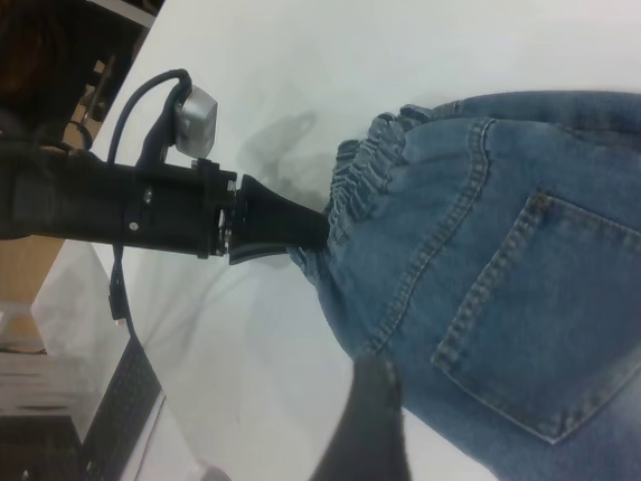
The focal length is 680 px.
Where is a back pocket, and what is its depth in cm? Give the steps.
Location: (571, 304)
Opposite edges: (503, 414), (620, 226)
Span in pixels = √((620 − 503)² + (414 − 226)²) = 221 px
Real span ≈ 11.5 cm
Depth = focal length × real span / span in pixels = 680 × 11.5 / 221 = 35.4 cm
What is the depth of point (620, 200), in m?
0.346
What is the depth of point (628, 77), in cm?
37.0
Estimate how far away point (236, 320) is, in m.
0.559
